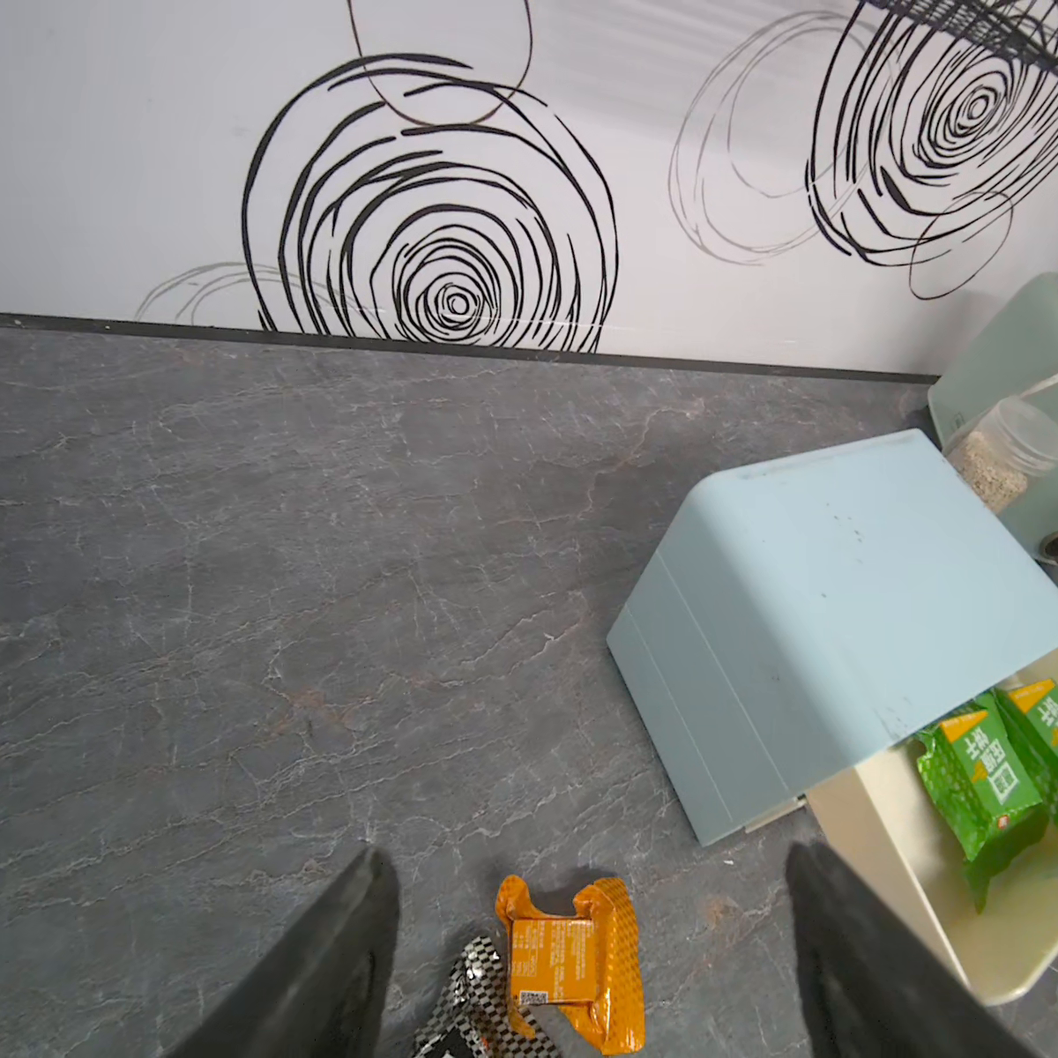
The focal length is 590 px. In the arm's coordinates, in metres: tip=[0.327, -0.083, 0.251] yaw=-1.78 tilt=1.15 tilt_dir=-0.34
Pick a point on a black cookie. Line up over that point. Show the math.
Black cookie: at (463, 998)
Going straight down, the gripper lands at: (453, 975)
Offset right in the image ≈ 0.005 m
Offset up in the image ≈ -0.007 m
Image right, in the arm's axes = (cos(yaw), sin(yaw)) = (cos(-1.78), sin(-1.78)) = (-0.208, -0.978)
Image up, in the arm's axes = (-sin(yaw), cos(yaw)) = (0.978, -0.208)
Move = offset right × image right + offset up × image up = 0.005 × (-0.208, -0.978) + (-0.007) × (0.978, -0.208) = (-0.008, -0.003) m
Target = tip + move = (0.327, -0.083) + (-0.008, -0.003) = (0.319, -0.086) m
Length of the move = √((-0.008)² + (-0.003)²) = 0.009 m
Lined up already (within 0.02 m)? 0.009 < 0.02, so yes
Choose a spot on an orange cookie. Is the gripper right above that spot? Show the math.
Orange cookie: at (573, 963)
Going straight down, the gripper lands at: (453, 975)
Offset right in the image ≈ 0.055 m
Offset up in the image ≈ 0.006 m
Image right, in the arm's axes = (cos(yaw), sin(yaw)) = (cos(-1.78), sin(-1.78)) = (-0.208, -0.978)
Image up, in the arm's axes = (-sin(yaw), cos(yaw)) = (0.978, -0.208)
Move = offset right × image right + offset up × image up = 0.055 × (-0.208, -0.978) + 0.006 × (0.978, -0.208) = (-0.006, -0.055) m
Target = tip + move = (0.327, -0.083) + (-0.006, -0.055) = (0.321, -0.138) m
Length of the move = √((-0.006)² + (-0.055)²) = 0.055 m
Lined up (within 0.02 m)? 0.055 ≥ 0.02, so no
